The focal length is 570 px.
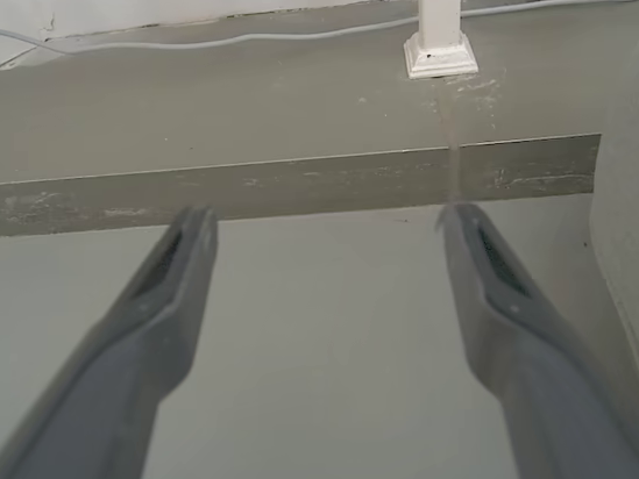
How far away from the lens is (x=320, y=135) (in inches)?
21.65

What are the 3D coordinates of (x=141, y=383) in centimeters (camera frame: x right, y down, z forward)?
(-2.4, 1.9, 7.9)

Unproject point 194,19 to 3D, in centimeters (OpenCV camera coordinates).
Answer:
(-18.4, -32.6, 81.0)

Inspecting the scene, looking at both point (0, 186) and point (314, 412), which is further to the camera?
point (0, 186)

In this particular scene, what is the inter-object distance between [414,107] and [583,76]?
6.77 inches

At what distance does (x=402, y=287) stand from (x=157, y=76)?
1.320 feet

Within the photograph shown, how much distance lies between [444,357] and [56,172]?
0.41m

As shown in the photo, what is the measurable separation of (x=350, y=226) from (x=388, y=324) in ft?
0.39

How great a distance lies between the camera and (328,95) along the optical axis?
0.60 meters

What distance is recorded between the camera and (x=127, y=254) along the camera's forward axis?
1.893ft

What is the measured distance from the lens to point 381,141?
0.53m

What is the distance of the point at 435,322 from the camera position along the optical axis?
1.566 feet

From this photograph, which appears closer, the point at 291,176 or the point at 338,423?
the point at 338,423

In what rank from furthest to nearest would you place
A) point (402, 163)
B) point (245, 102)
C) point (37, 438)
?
point (245, 102)
point (402, 163)
point (37, 438)

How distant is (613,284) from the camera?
13.45 inches

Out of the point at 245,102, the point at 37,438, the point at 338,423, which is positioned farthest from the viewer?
the point at 245,102

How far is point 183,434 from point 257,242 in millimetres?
191

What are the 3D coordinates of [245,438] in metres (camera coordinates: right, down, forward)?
(-0.055, 0.146, 0.435)

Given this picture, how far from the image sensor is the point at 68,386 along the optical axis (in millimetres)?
73

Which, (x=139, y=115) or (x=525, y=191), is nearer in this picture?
(x=525, y=191)

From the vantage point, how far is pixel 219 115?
601 mm

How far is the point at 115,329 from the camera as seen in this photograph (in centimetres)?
8.1

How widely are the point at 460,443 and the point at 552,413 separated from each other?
1.203 ft
